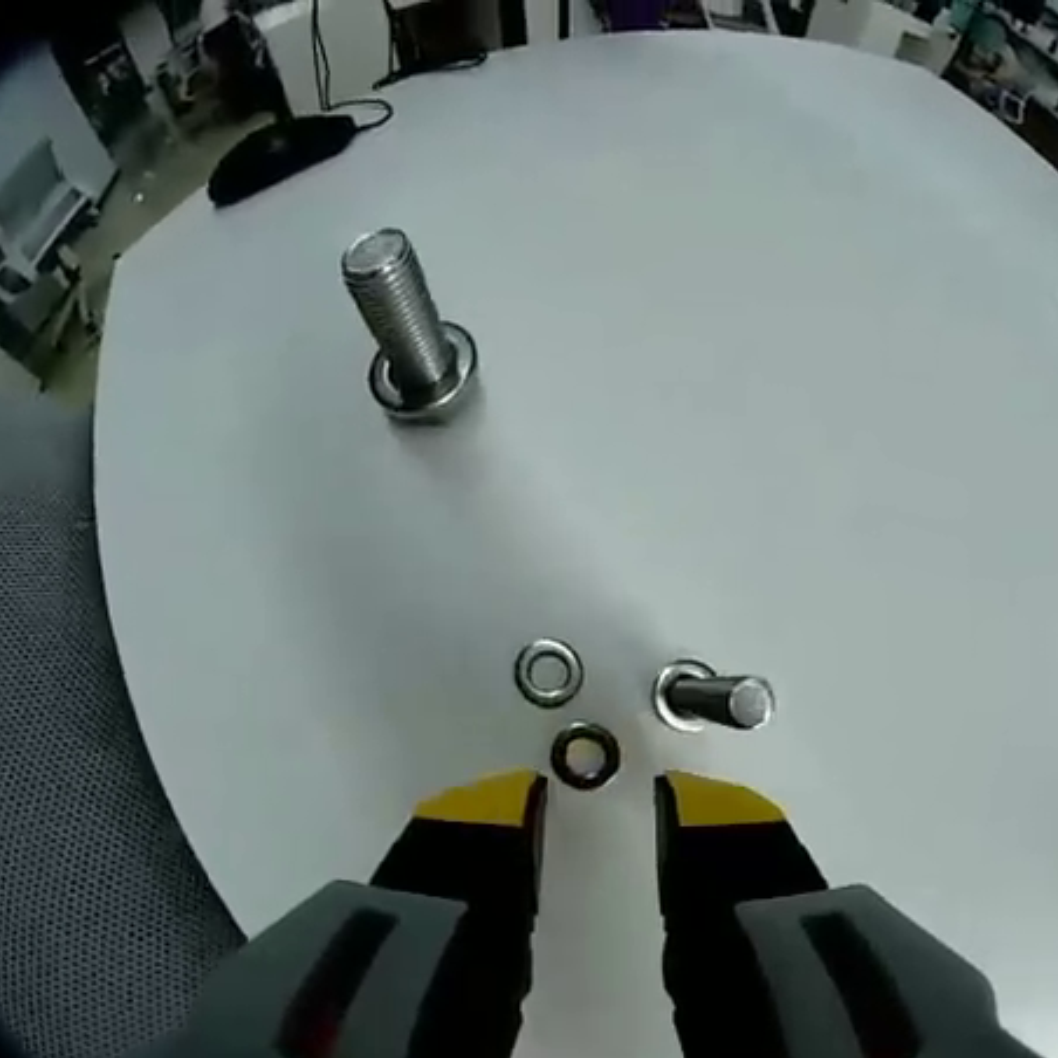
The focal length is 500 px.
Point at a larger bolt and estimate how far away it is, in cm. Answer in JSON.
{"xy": [406, 324], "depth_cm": 11.5}
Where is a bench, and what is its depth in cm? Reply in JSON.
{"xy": [850, 375], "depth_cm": 16.0}
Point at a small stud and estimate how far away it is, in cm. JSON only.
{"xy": [712, 696], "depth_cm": 8.7}
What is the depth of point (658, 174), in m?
0.19
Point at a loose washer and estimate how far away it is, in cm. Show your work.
Position in the image: (584, 757)
Edge pixels: (551, 756), (619, 756)
Size in the image = 619 - 551 = 68 px
Physical size ≈ 1.9 cm
Depth = focal length × physical size / size in the image = 500 × 1.9 / 68 = 14.0 cm
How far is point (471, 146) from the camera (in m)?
0.20
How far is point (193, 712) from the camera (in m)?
0.13
